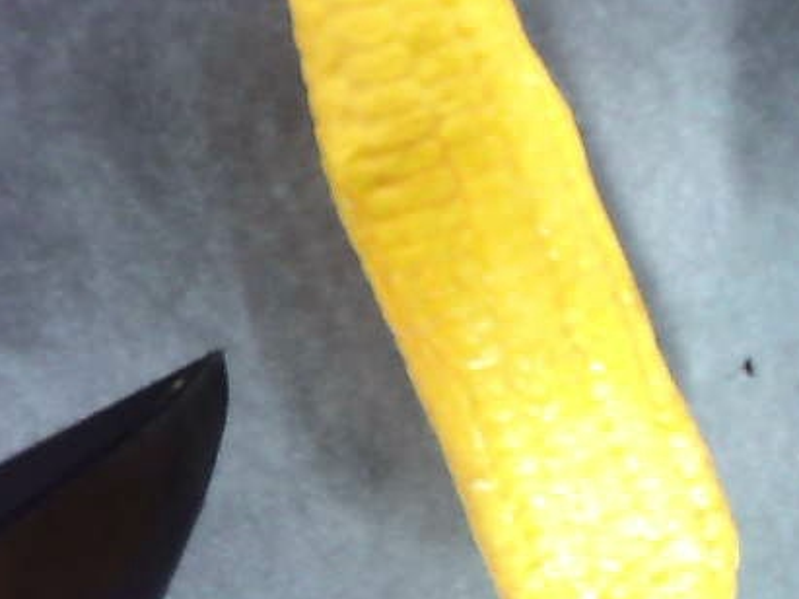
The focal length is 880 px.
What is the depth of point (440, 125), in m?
0.128
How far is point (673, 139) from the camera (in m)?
0.167
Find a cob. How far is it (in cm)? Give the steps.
Location: (508, 296)
Endpoints: (389, 324), (615, 233)
Span in the image = sqrt((615 - 389)**2 + (324 - 233)**2) = 244 px
Real span ~ 3.8 cm
Depth = focal length * real span / span in the image = 880 * 3.8 / 244 = 13.7 cm
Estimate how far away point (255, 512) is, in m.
0.170
